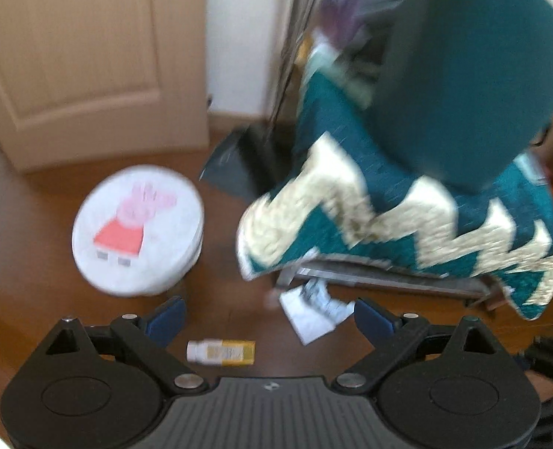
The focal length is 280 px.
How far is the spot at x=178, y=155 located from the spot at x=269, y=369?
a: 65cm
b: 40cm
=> a: 65cm
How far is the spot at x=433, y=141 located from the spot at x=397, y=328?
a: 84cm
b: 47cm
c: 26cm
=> c: 26cm
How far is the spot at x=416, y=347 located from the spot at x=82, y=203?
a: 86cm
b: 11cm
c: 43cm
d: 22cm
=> a: 86cm
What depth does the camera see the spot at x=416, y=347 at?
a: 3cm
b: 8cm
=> b: 8cm
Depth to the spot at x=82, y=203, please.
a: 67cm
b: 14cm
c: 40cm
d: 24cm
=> a: 67cm
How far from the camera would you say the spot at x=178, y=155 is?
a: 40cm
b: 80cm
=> b: 80cm
